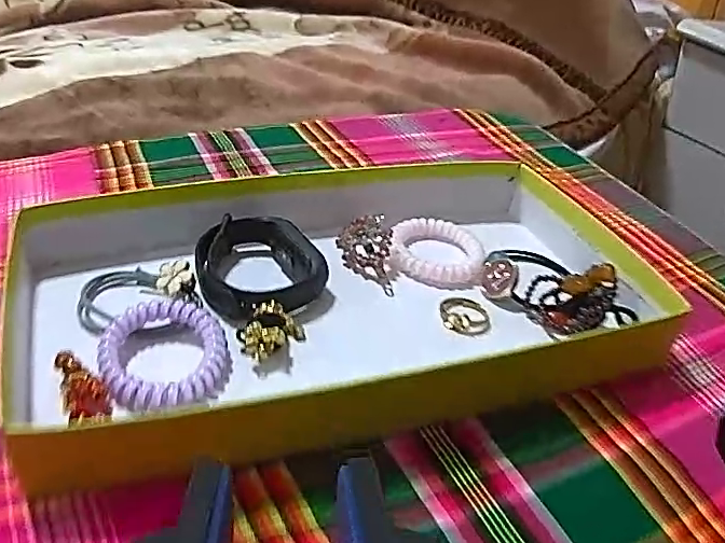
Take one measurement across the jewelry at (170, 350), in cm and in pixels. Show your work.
Actual span ≈ 5.1 cm
Opposite edges: (98, 368), (224, 338)
Apparent span = √((224 − 98)² + (368 − 338)²) = 130 px
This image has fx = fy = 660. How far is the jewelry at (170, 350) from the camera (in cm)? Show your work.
Depth = focal length × actual span / apparent span = 660 × 5.1 / 130 = 25.9 cm
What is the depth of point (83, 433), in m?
0.192
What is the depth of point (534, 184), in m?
0.360
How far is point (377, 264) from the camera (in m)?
0.320
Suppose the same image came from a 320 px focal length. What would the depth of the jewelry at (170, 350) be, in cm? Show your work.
Depth = focal length × actual span / apparent span = 320 × 5.1 / 130 = 12.6 cm
